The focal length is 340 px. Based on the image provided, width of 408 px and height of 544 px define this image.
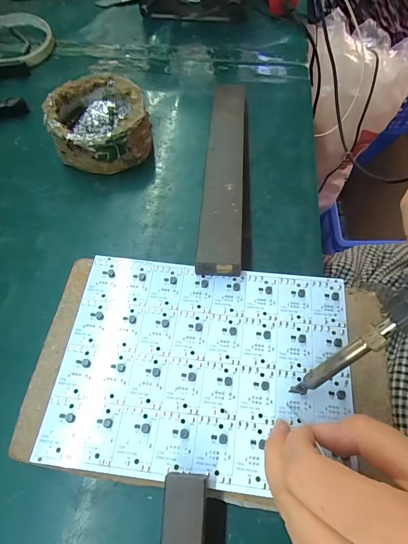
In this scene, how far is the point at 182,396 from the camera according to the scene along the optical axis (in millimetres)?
192

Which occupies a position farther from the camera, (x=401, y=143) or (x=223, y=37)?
(x=401, y=143)

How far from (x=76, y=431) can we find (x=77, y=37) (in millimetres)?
418

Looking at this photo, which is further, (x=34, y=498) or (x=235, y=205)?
(x=235, y=205)

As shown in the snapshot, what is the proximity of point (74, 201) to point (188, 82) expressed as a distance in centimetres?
17.9

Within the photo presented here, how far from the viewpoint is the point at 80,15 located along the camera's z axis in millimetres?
407

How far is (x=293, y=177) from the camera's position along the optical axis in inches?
11.49

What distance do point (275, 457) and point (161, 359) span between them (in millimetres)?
81

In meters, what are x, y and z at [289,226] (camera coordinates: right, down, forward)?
(0.068, -0.036, 0.269)

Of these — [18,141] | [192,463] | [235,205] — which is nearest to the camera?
[192,463]

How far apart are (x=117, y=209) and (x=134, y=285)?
0.085 metres

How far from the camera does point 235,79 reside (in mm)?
351

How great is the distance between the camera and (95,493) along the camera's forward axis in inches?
7.35

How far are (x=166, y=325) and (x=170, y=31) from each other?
367 mm

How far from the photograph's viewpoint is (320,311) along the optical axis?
214 millimetres

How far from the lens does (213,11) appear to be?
39.1 cm

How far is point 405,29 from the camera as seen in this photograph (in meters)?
0.800

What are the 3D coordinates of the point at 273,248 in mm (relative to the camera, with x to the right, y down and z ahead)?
(54, -18, 260)

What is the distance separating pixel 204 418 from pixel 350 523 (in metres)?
0.088

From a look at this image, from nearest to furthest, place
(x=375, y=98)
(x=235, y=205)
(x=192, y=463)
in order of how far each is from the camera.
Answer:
(x=192, y=463) < (x=235, y=205) < (x=375, y=98)

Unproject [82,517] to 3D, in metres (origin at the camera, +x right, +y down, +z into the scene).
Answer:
(-0.066, 0.133, 0.182)

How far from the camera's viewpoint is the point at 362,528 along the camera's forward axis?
4.35 inches

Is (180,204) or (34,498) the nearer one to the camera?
(34,498)
